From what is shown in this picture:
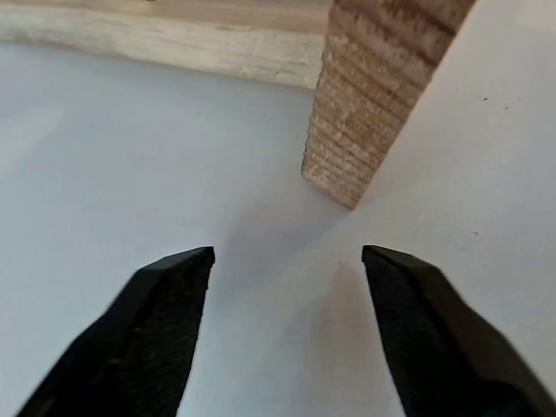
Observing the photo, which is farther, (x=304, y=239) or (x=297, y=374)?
(x=304, y=239)

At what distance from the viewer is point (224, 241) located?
4.70 inches

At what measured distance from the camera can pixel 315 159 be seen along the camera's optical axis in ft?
0.37

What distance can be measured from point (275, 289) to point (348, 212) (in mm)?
45

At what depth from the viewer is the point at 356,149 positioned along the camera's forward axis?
0.324 ft

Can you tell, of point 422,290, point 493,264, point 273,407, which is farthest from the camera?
point 493,264

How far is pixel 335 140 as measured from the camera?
0.329 ft

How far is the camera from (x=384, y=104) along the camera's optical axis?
8.1 centimetres

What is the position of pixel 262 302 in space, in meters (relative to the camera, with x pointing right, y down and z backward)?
(-0.006, 0.035, -0.104)

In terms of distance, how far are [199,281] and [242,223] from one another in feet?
0.13

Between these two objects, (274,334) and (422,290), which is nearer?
(422,290)

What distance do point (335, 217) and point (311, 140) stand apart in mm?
34

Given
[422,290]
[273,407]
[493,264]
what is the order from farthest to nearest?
[493,264] → [273,407] → [422,290]

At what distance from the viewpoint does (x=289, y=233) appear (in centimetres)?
12.0

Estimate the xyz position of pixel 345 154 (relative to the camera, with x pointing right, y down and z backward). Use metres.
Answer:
(0.024, -0.019, -0.103)

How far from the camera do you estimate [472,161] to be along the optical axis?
12.9 centimetres

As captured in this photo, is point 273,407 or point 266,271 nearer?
point 273,407

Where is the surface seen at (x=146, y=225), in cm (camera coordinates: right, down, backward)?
(-5.7, 0.8, -12.6)

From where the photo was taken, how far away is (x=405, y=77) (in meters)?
0.07

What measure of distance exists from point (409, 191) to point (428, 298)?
72mm

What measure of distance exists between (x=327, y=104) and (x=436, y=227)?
0.07m

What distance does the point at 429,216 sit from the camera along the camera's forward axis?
0.387ft

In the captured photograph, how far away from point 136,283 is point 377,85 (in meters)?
0.08
